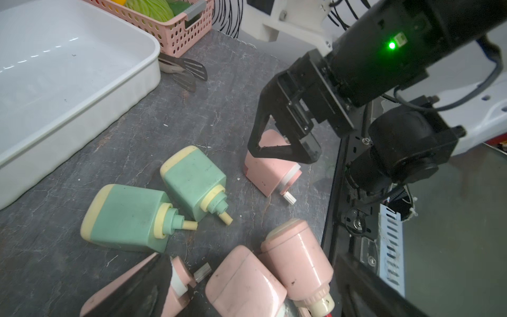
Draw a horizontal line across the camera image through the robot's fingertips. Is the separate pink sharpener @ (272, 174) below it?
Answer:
nope
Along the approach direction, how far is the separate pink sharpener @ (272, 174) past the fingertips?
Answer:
approximately 147 millimetres
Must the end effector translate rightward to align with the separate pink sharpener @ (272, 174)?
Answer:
yep
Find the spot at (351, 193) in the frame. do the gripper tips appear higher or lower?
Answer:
lower
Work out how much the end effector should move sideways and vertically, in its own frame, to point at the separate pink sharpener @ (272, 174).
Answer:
29 millimetres right; 39 millimetres down
